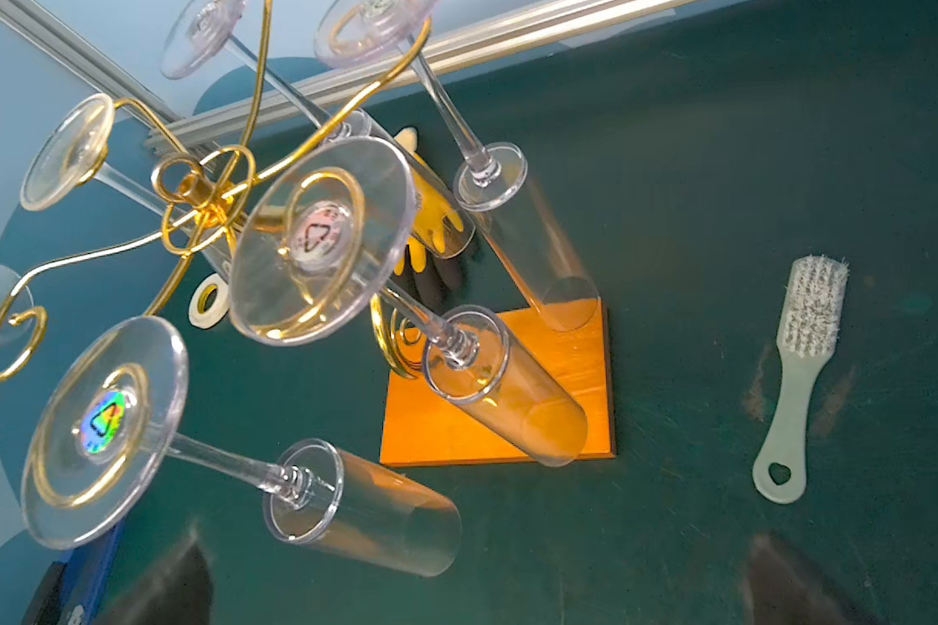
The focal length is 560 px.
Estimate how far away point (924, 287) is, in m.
0.385
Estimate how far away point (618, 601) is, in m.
0.390
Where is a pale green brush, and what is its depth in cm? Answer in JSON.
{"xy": [810, 317], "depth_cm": 40.1}
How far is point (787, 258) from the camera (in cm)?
43.7
